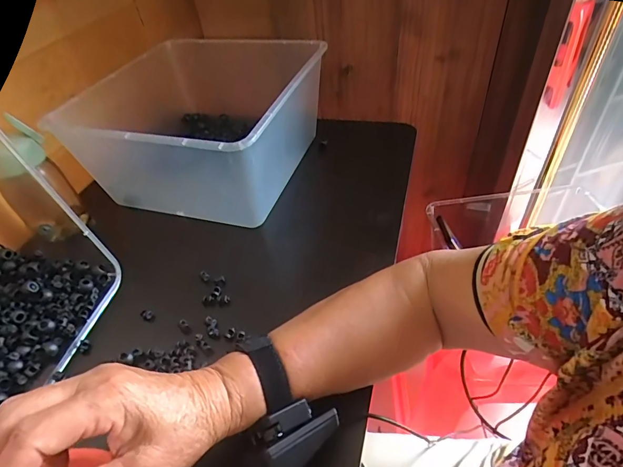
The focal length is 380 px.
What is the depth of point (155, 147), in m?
0.490
